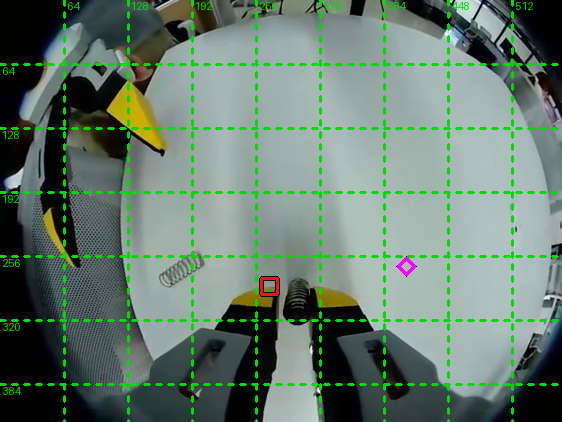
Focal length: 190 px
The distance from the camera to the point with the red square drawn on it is 142 millimetres.
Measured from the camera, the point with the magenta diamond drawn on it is 137 millimetres away.
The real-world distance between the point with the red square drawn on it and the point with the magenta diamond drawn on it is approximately 123 millimetres.
